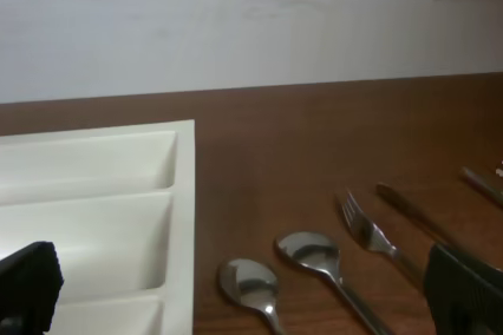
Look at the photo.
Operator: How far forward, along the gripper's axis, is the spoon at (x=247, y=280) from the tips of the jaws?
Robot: 145 millimeters.
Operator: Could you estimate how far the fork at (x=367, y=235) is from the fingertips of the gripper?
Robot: Around 265 millimeters, I'd say.
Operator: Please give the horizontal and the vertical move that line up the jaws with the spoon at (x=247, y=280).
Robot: I'd say 7 millimeters right and 162 millimeters down.
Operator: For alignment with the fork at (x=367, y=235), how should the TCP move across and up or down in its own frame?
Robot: It's 110 millimeters right and 154 millimeters down.
